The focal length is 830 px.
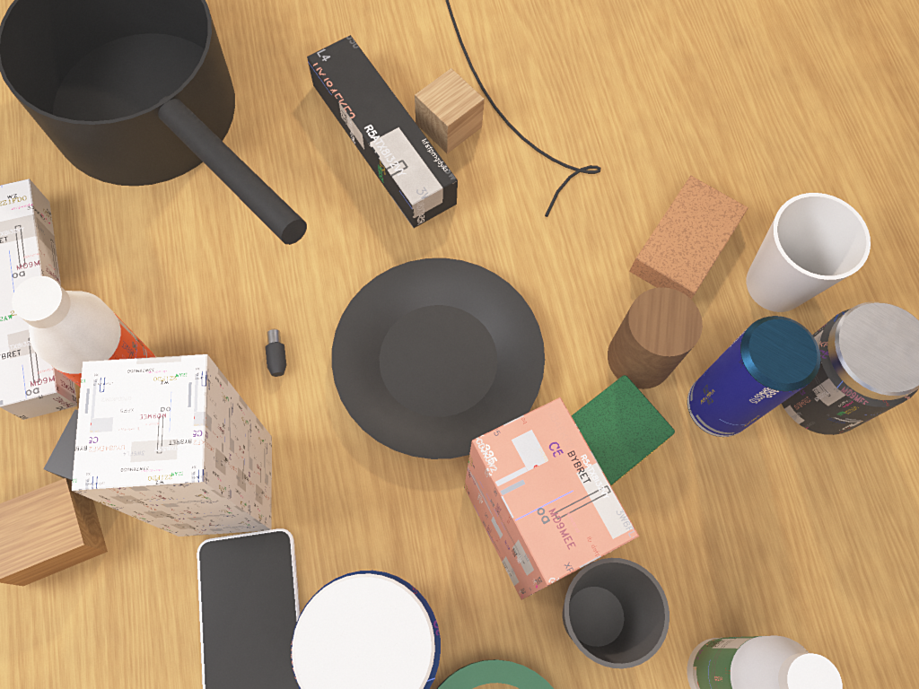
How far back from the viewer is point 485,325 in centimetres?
68.7

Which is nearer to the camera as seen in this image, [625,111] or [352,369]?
[352,369]

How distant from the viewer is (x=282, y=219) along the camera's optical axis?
1.909ft

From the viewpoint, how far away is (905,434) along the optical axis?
2.194 ft

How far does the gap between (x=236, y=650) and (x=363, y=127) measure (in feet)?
1.396

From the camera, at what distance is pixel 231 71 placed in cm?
77.3

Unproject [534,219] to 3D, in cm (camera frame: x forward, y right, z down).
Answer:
(72.7, 6.6, -11.0)

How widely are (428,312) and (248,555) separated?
0.778 ft

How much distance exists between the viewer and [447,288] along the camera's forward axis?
0.692 meters

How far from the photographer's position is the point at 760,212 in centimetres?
73.5

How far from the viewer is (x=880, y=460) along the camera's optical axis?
0.661 metres

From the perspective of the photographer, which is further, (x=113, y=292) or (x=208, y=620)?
(x=113, y=292)

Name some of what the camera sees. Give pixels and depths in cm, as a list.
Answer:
- box (688, 238): 69.5 cm
- plug (275, 353): 66.2 cm

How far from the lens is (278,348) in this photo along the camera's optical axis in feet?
2.182

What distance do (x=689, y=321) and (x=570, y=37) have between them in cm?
34.0

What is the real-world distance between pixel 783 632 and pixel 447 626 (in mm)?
249

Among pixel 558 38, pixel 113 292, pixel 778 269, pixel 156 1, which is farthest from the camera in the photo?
pixel 558 38

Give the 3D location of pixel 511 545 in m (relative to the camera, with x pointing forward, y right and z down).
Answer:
(0.540, 0.034, 0.131)
